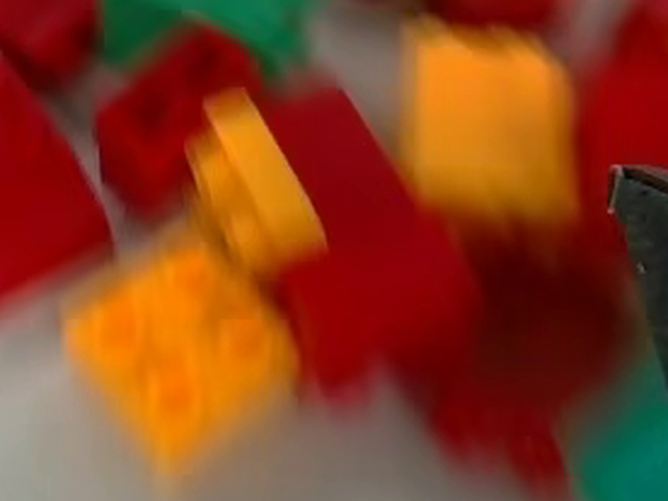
range delta pixel <536, 13> minus pixel <192, 202>:
35 millimeters
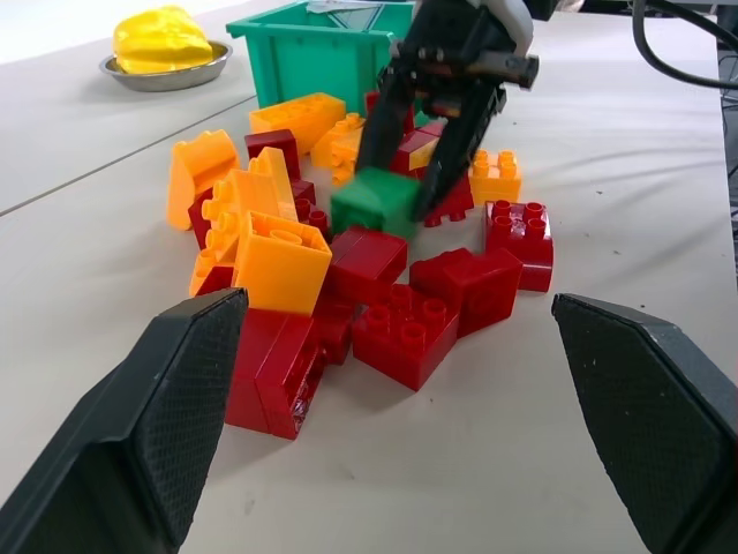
range delta pixel <566, 172> minus pixel <634, 511>:
247 millimeters
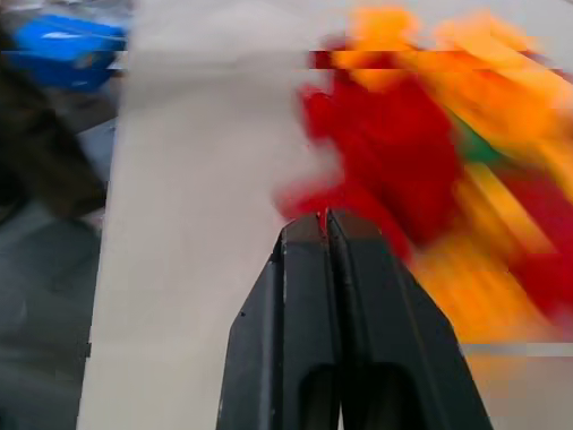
range delta pixel <44, 129> minus pixel <117, 188>:
698 millimeters
